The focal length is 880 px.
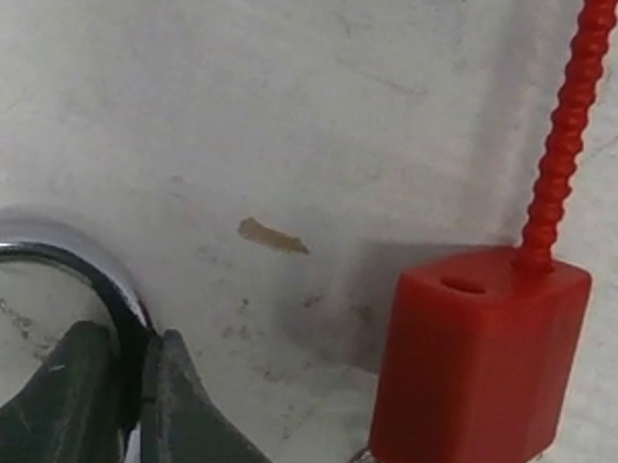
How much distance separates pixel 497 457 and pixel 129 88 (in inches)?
3.14

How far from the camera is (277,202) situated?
0.478 ft

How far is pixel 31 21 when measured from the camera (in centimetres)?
12.9

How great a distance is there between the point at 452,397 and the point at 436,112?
4.6cm

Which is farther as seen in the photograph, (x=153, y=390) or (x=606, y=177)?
(x=606, y=177)

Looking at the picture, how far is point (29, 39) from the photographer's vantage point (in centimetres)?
12.9

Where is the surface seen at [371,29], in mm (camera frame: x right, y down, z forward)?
(9, -31, 140)

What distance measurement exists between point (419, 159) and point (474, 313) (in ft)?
0.104

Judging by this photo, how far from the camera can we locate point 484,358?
13.0 cm

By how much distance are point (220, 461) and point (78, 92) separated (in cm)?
7.0

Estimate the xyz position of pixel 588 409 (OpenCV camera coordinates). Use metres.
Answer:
(0.050, 0.033, 0.171)

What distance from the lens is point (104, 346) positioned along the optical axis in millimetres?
128

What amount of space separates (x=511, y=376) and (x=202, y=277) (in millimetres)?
51

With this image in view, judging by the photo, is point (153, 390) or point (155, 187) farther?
point (155, 187)

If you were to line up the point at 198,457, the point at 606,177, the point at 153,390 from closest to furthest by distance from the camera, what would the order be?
the point at 198,457 → the point at 153,390 → the point at 606,177

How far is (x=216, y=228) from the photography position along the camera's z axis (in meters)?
0.145

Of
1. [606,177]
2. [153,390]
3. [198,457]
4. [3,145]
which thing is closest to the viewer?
[198,457]

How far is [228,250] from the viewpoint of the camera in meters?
0.147

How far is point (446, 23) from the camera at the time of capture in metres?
0.143

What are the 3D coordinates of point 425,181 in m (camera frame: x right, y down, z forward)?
(0.018, -0.008, 0.150)

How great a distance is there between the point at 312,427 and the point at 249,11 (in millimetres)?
74

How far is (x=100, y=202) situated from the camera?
13.9 cm

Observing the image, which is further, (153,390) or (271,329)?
(271,329)
